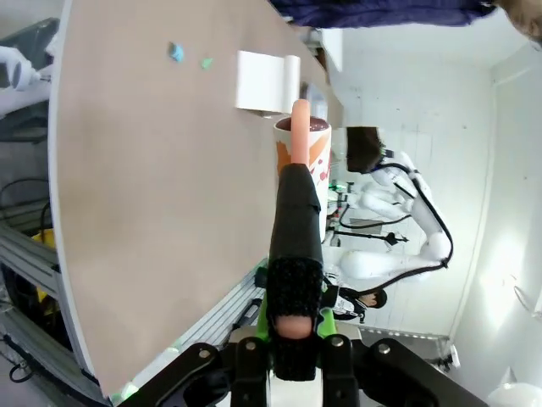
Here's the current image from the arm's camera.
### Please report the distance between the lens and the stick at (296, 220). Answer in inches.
4.4 inches

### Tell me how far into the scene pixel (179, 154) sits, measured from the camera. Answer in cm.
37.6 centimeters

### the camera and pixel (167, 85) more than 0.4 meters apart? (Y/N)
N

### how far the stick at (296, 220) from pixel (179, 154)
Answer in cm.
30.2 centimeters

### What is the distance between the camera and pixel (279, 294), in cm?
9.8 centimeters

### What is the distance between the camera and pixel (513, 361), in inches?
72.6 inches

